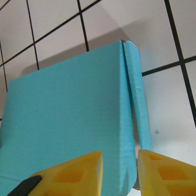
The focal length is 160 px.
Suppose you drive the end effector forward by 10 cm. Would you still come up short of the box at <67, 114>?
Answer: Nope.
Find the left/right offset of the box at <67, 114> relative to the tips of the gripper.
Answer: For the box at <67, 114>: 52 mm to the left.
